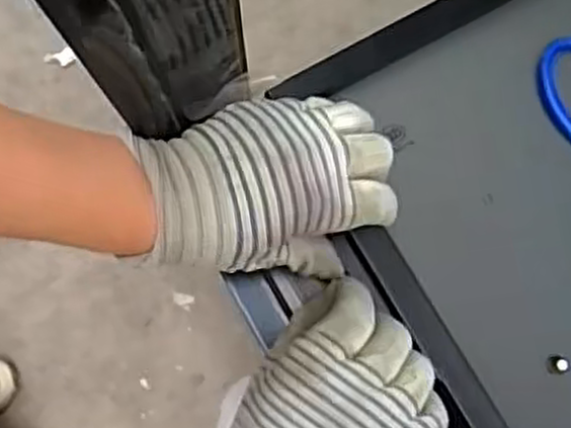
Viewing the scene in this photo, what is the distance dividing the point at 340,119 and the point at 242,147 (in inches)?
2.05

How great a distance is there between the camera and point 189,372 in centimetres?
128.5

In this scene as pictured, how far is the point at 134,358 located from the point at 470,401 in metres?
0.941

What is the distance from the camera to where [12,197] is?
30.4cm

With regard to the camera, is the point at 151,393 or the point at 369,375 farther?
the point at 151,393

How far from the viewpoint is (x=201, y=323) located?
1285 mm

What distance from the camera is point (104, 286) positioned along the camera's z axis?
4.341 ft

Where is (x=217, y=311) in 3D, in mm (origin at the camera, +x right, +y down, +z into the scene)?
(-117, 163, 1288)

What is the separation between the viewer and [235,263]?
0.370 m

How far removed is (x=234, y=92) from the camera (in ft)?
1.281

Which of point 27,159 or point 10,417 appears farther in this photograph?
point 10,417

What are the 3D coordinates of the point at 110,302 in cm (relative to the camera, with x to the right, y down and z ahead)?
(-30.4, 15.3, 131.6)

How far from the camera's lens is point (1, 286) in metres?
1.273

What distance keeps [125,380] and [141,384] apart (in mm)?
28

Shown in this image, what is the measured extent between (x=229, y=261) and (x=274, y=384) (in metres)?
0.061

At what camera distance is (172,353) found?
1.278 meters

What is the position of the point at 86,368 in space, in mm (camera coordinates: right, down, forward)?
(-332, 258, 1261)

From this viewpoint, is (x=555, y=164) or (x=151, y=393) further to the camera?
(x=151, y=393)

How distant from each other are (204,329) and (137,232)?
38.00 inches

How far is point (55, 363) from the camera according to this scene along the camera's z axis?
49.45 inches

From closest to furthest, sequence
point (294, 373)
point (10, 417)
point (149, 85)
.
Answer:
1. point (149, 85)
2. point (294, 373)
3. point (10, 417)

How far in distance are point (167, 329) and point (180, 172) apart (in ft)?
3.172

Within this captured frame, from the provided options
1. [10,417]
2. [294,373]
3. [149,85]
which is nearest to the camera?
[149,85]
